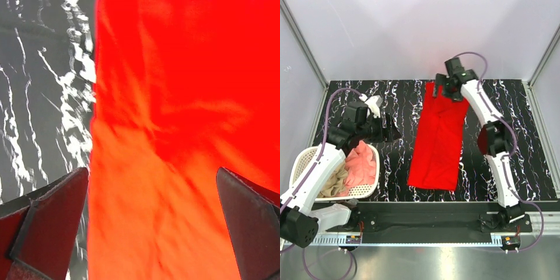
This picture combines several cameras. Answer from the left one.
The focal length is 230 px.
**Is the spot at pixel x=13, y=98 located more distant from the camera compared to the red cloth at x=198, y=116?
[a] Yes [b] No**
[a]

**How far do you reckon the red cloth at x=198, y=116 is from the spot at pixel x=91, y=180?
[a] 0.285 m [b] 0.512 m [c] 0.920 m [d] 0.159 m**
[d]

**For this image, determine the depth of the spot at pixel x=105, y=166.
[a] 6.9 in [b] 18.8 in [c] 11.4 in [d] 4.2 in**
[c]

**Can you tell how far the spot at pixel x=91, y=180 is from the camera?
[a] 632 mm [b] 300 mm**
[b]

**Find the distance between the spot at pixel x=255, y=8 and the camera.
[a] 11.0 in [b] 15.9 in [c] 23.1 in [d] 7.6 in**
[d]

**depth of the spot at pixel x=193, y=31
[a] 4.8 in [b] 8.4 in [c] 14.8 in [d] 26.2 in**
[b]

